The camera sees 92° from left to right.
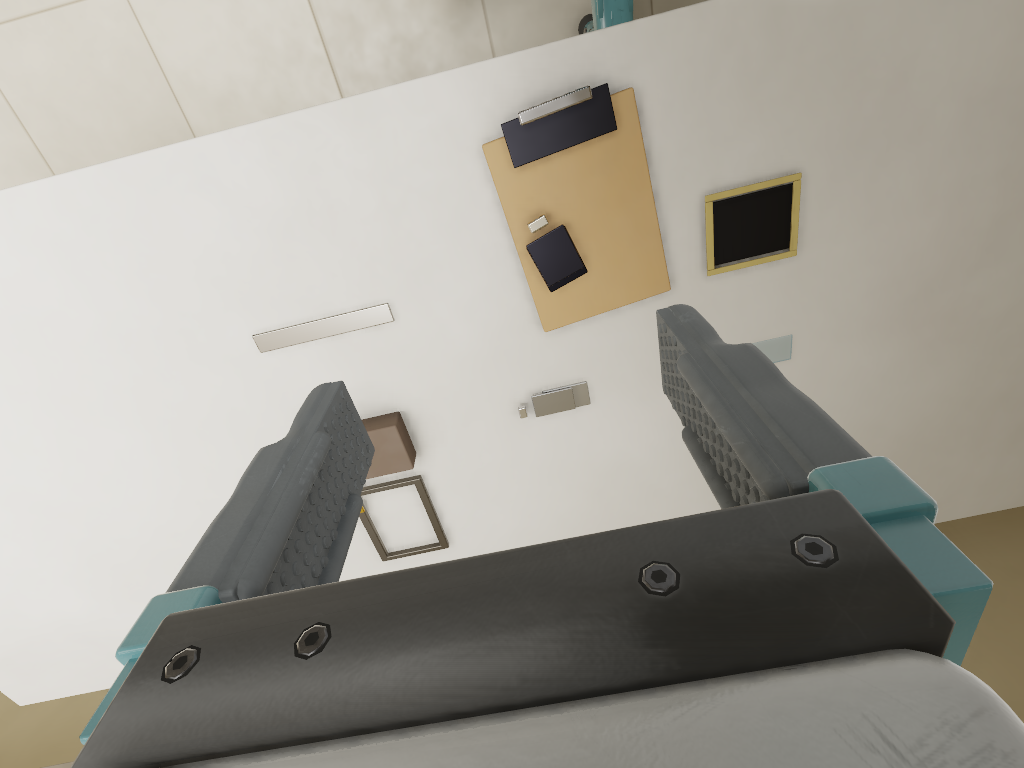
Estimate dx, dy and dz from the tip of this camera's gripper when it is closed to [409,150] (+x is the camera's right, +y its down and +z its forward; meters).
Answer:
(-0.084, -0.196, 0.262)

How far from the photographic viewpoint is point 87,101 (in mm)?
1020

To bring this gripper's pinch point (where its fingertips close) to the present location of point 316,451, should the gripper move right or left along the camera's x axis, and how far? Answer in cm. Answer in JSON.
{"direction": "left", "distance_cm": 4.6}

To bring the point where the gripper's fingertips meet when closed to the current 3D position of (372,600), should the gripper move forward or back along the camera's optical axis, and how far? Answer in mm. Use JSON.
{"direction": "back", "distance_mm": 89}

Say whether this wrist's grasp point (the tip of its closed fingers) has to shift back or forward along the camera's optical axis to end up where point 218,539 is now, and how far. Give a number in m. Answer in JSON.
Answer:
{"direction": "back", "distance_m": 0.056}

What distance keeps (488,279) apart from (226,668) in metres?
0.434

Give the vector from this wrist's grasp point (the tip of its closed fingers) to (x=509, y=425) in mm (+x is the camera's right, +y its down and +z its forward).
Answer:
(-1, 47, 404)

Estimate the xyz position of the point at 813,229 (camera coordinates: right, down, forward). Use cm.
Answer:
(28.5, -14.6, 46.8)

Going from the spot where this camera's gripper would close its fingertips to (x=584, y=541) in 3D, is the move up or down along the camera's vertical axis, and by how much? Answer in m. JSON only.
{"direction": "down", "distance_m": 0.021}

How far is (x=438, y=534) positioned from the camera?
621 millimetres

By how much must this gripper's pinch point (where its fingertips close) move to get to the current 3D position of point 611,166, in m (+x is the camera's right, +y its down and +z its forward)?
(0.087, -0.186, 0.270)

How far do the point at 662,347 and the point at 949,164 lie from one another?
0.500m

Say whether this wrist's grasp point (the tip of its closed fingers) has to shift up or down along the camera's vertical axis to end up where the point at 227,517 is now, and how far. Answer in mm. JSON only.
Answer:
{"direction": "down", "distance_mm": 28}

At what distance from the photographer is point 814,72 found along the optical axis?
1.329 ft

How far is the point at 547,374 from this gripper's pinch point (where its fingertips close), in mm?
377

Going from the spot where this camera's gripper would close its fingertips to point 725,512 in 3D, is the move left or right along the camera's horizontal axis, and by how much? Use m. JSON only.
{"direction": "right", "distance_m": 0.030}

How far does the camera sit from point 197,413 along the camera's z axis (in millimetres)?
527

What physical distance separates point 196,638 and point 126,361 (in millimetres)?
550

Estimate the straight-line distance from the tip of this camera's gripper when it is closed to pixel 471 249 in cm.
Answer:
33.2

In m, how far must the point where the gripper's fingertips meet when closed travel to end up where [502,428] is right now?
0.408
